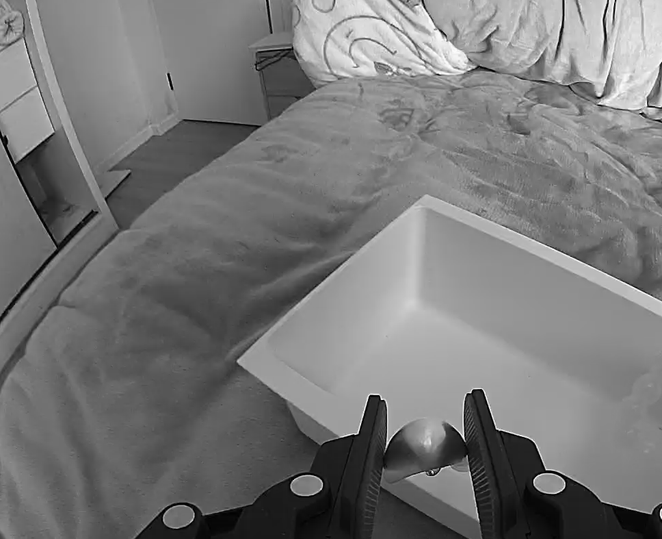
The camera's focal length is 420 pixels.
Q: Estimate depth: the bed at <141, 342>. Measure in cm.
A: 32.4
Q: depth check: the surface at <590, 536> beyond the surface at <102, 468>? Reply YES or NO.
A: NO
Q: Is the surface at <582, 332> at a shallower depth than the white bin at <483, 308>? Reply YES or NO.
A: YES
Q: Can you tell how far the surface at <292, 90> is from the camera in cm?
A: 131.4
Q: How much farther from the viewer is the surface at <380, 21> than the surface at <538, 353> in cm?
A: 37.1
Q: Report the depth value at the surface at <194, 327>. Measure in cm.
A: 33.8
